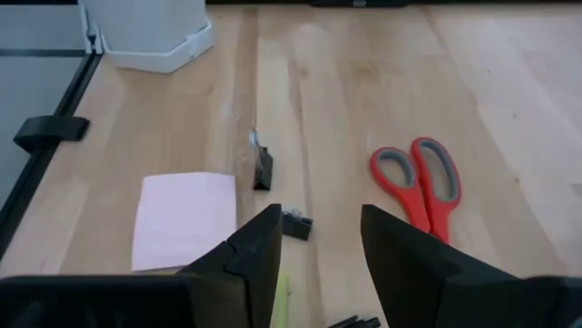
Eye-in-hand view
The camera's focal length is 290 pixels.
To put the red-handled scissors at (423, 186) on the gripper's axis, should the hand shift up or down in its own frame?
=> It's down in the gripper's frame.
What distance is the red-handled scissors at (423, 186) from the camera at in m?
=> The depth is 0.249 meters.
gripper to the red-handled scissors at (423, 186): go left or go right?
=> Right!
